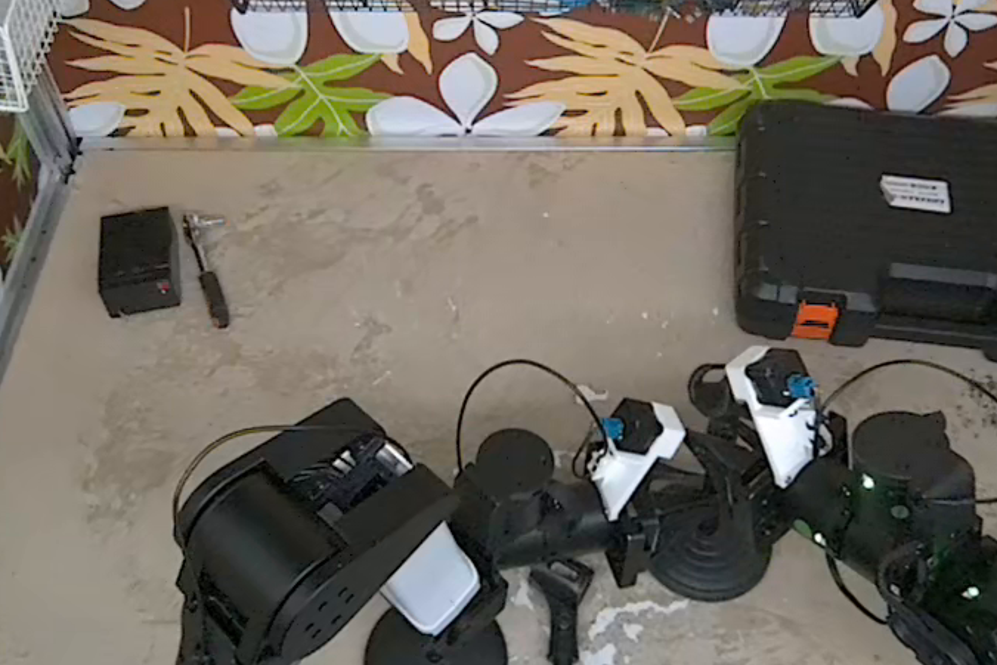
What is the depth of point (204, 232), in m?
1.14
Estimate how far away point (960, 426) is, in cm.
100.7
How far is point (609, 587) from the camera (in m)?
0.91
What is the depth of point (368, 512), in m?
0.57
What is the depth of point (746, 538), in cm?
75.6
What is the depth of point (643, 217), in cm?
116.7
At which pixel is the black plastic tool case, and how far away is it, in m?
(917, 219), 1.074 m
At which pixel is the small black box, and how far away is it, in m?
(138, 263), 1.077 m
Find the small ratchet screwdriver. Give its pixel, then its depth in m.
(195, 226), 1.134 m
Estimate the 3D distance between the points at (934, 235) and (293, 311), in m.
0.65
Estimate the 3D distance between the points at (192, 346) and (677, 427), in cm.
50.8
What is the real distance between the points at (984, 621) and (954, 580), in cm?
5.4
